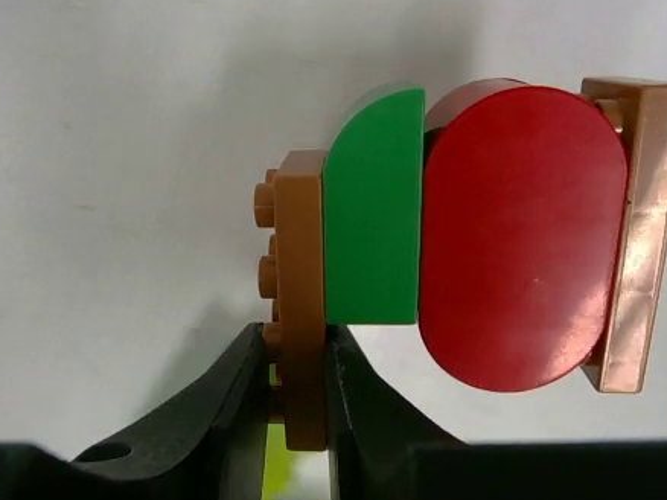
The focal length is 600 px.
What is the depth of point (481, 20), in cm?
18.1
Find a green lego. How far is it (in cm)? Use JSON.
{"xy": [372, 169], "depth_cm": 11.5}
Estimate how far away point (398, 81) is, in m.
0.182
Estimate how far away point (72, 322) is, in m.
0.185
